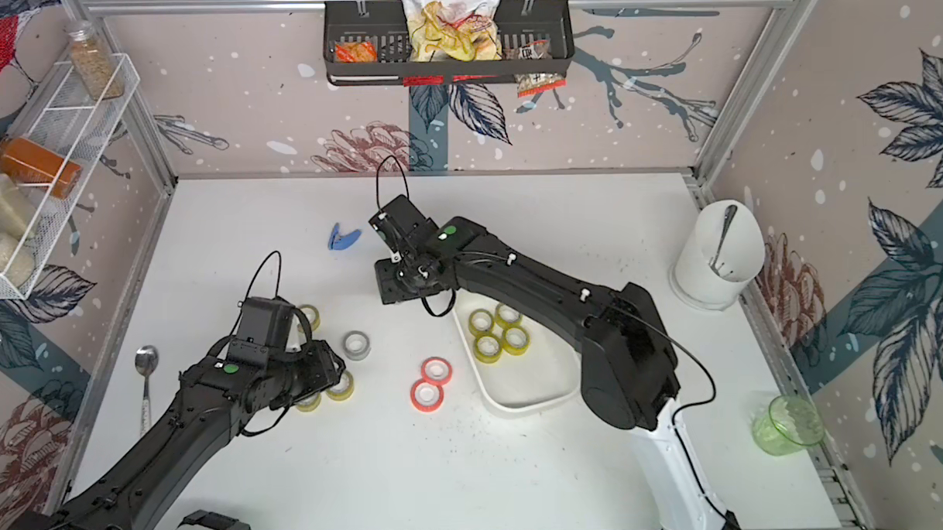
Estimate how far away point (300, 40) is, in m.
1.035
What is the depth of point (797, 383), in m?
0.973
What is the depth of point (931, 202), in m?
0.727
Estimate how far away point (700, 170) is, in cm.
124.9
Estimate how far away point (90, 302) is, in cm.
100.2
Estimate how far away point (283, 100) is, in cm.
113.4
